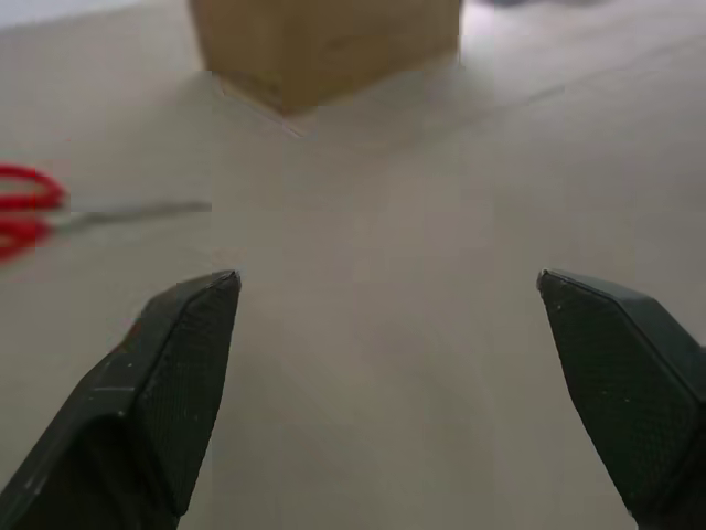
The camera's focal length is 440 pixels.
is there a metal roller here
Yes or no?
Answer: No.
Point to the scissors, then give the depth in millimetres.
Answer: [22, 210], 254 millimetres
